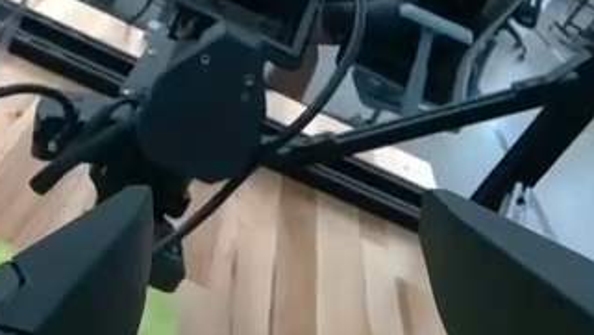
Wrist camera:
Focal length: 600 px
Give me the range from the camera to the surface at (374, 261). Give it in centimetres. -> 62.9 cm.
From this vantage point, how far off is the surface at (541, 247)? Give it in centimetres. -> 8.4 cm.
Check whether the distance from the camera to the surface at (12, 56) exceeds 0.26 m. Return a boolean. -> True
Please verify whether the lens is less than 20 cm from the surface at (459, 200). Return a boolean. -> True
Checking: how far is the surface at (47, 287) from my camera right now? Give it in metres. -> 0.067 m.
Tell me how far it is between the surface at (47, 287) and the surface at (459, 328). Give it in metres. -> 0.061 m.
